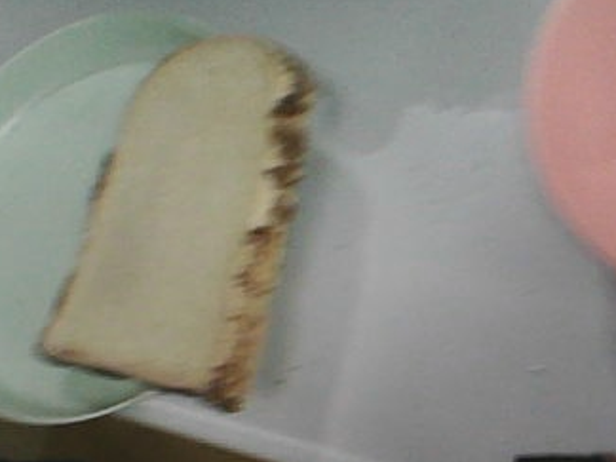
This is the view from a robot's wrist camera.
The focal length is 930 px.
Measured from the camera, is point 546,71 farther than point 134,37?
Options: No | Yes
No
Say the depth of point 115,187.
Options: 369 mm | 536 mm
369 mm
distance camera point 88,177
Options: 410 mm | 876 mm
410 mm
